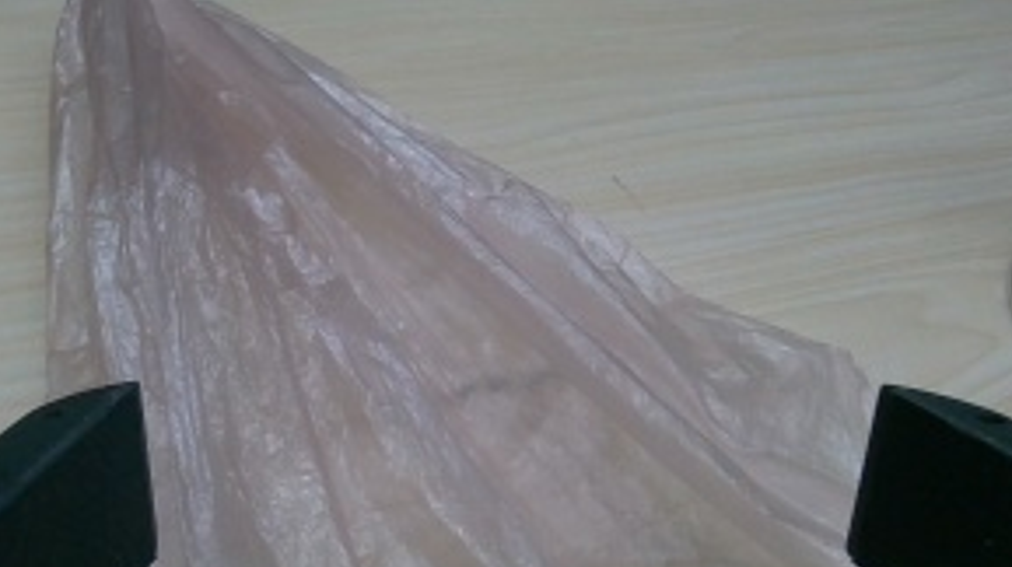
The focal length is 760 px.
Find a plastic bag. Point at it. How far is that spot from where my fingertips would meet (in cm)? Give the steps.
Where the fingertips would meet: pixel (499, 411), depth ≈ 11.4 cm
Plastic bag: pixel (502, 460), depth ≈ 17.7 cm
Forward = object depth - fingertip depth = 17.7 - 11.4 = 6.3 cm
Right of the fingertips ≈ 0.6 cm
Down from the fingertips ≈ 1.6 cm
Straight-line distance = √(forward² + right² + down²) = √(6.3² + 0.6² + 1.6²) = 6.5 cm
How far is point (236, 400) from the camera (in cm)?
17.3
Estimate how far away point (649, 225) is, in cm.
24.6
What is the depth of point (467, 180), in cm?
23.5
